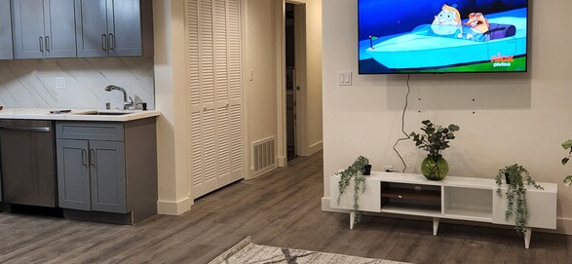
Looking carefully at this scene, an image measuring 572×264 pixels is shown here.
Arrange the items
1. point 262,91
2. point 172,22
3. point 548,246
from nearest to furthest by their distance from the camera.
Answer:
point 548,246
point 172,22
point 262,91

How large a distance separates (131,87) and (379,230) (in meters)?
2.56

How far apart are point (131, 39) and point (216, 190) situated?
1.89 metres

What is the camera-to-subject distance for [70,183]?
16.8ft

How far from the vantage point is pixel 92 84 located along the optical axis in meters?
5.73

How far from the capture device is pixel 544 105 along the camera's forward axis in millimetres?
4668

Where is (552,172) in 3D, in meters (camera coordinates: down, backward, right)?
(0.30, -4.71, 1.98)

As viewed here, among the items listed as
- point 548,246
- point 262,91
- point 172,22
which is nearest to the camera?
point 548,246

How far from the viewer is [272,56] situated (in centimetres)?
738

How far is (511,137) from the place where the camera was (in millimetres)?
4786

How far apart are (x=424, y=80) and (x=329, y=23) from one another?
93 cm

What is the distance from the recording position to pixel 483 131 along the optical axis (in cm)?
485

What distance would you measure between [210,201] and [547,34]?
3215 millimetres

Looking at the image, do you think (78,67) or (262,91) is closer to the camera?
(78,67)

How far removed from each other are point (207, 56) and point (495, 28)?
2685mm

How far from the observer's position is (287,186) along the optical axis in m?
6.46

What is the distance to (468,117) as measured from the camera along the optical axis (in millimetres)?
4882

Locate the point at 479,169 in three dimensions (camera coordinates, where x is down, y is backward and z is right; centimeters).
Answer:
(29, -490, 151)

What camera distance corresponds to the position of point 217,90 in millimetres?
6152

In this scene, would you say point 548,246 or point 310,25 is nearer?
point 548,246

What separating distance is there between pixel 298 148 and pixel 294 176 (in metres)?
1.43

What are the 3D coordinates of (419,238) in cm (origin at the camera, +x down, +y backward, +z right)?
(79, -467, 99)

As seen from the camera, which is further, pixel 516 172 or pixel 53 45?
pixel 53 45
